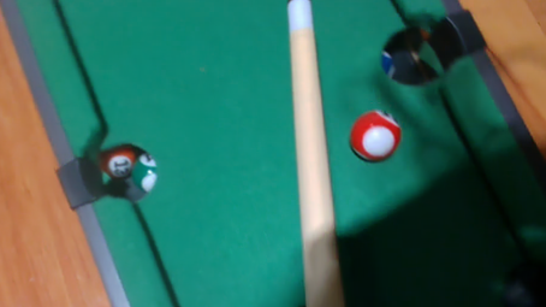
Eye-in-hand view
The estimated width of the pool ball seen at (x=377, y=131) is 2.5 centimeters.
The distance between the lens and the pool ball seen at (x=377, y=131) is 27.5 centimeters.
